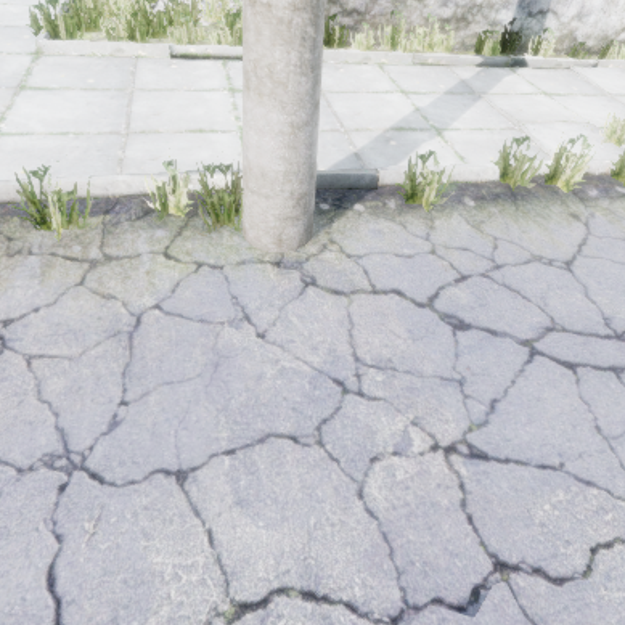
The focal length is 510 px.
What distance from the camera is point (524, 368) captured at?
2.87m

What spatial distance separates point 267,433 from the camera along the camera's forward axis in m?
2.51

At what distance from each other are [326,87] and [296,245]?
3.11m

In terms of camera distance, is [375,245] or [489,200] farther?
[489,200]

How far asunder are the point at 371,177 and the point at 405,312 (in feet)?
4.76

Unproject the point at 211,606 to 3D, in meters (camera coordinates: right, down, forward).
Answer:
(-0.35, 1.04, 2.01)

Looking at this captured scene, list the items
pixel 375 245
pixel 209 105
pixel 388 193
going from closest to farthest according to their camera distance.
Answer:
pixel 375 245 < pixel 388 193 < pixel 209 105

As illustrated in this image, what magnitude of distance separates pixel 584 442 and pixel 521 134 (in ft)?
12.5

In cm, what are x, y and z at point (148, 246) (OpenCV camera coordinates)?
(-106, -45, 344)

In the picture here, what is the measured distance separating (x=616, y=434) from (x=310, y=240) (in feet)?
7.17

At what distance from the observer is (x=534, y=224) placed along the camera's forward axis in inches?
155

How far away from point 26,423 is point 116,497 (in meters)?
0.59

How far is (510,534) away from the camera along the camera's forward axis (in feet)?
7.28

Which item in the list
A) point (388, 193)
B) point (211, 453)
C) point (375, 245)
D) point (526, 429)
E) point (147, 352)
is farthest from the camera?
point (388, 193)

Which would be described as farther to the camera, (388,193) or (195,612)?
(388,193)

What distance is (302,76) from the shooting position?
266 cm

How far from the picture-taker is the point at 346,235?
145 inches

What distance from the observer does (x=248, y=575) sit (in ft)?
6.83

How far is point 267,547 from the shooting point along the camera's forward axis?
215 centimetres

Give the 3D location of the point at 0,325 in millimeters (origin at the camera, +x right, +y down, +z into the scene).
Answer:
(-1629, 45, 2896)

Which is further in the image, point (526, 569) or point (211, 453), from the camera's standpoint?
point (211, 453)

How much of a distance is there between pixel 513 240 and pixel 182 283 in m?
2.41

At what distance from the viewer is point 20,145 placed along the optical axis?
426 cm
